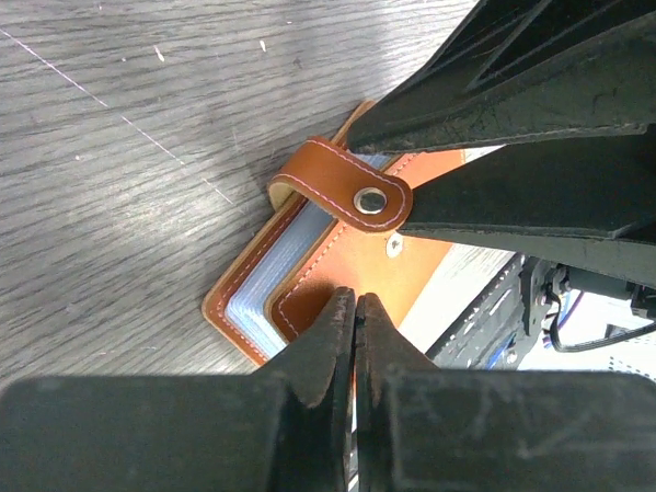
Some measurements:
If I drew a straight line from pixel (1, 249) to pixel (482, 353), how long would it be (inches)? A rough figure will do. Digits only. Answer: 12
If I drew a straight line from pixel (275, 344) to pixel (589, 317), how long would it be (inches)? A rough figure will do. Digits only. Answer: 18
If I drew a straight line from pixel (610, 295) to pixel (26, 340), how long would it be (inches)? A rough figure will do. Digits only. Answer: 17
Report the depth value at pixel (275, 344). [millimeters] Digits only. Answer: 144
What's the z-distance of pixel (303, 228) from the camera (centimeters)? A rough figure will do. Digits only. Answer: 15
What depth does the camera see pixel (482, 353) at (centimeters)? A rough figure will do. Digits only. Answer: 34
